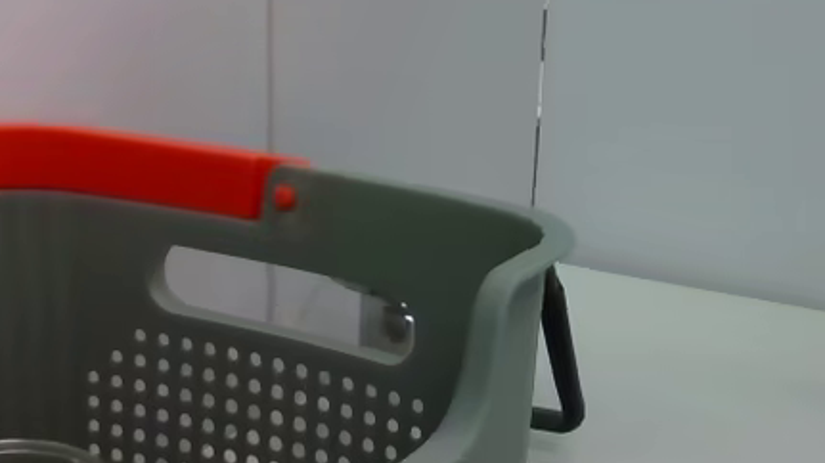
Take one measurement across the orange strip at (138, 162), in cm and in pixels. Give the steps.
Actual span ≈ 2.3 cm
Opposite edges: (134, 199), (141, 136)
Span in pixels = √((141 - 134)² + (199 - 136)²) = 63 px
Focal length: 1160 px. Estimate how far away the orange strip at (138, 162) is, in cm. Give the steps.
Distance from the camera = focal length · actual span / span in pixels = 1160 · 2.3 / 63 = 42.3 cm
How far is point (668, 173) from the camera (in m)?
0.946
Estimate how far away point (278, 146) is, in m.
0.631
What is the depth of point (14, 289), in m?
0.437
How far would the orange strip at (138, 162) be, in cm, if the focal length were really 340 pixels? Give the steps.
Distance from the camera = focal length · actual span / span in pixels = 340 · 2.3 / 63 = 12.4 cm
